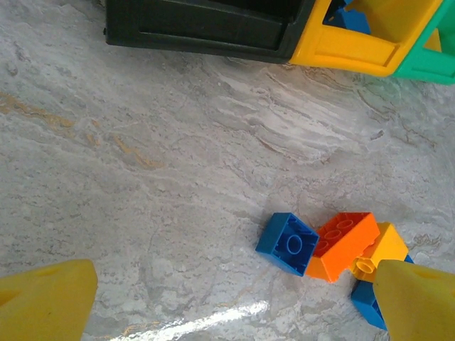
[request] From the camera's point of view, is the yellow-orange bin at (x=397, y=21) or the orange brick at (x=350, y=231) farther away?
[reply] My answer is the yellow-orange bin.
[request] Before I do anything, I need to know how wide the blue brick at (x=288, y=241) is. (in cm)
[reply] It's about 3.6 cm across.
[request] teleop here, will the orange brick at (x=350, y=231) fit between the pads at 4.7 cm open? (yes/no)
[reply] yes
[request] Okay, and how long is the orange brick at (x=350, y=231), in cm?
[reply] Maybe 6.8 cm.
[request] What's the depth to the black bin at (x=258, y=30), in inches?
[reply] Approximately 6.8 in.
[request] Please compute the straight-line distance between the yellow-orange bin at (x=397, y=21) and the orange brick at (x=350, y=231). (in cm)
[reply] They're about 18.4 cm apart.
